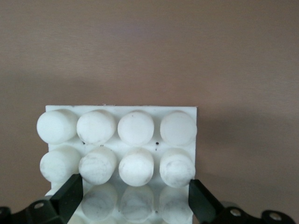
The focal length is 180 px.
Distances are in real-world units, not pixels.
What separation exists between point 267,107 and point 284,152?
0.137 feet

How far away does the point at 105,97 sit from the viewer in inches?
6.03

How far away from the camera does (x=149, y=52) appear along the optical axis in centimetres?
14.7

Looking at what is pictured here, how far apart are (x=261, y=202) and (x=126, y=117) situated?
14.0 centimetres

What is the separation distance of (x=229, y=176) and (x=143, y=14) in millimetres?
154

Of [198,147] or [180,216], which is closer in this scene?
[180,216]

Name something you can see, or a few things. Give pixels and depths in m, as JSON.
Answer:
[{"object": "plate", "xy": [122, 150], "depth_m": 0.148}]

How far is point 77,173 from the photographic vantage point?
146 mm

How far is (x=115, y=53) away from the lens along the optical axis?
149mm

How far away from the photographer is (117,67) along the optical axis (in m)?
0.15

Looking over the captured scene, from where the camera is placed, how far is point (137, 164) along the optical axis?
134 mm

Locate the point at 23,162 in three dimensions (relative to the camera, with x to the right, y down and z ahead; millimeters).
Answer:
(-117, 46, 164)

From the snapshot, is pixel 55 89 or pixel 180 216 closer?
pixel 180 216

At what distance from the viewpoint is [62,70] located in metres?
0.15

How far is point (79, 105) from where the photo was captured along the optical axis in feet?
0.49

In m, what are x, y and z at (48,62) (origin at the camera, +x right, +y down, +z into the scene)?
(-0.086, -0.042, 0.152)

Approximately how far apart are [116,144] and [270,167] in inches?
5.19
